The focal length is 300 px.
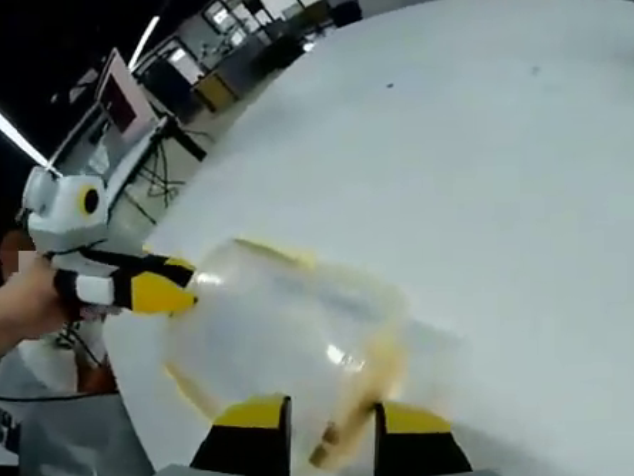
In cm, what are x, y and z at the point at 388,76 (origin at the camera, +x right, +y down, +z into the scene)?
(11.2, -26.5, 43.1)

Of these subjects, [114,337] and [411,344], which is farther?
[114,337]

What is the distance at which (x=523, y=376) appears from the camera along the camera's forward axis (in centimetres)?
12.6

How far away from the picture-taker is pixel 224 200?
477 mm

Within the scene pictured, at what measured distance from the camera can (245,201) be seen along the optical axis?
1.395ft

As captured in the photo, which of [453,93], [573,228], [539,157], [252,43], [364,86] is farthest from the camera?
[252,43]

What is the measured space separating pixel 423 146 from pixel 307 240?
15.2 centimetres

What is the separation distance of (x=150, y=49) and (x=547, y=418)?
640.5 centimetres

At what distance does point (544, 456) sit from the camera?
0.091m

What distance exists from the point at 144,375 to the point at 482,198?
1.462 feet

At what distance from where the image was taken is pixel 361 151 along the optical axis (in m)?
0.336

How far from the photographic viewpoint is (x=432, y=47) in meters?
0.424

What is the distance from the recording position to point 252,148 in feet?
1.775

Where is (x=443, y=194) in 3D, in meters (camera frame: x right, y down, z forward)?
(0.104, -0.038, 0.234)

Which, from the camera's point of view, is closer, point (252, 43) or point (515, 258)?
point (515, 258)

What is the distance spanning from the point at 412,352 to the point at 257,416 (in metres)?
0.121

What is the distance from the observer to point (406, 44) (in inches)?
19.13

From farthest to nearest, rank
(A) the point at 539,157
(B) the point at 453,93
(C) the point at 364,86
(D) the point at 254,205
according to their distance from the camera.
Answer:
(C) the point at 364,86 → (D) the point at 254,205 → (B) the point at 453,93 → (A) the point at 539,157

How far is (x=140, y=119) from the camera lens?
2.157 feet

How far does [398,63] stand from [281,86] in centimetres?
39.1

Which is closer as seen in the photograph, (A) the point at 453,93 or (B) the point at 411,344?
(B) the point at 411,344

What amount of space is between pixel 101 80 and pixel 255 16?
470.4 centimetres

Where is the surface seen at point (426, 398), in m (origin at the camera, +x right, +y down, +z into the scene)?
(0.065, 0.093, 0.151)
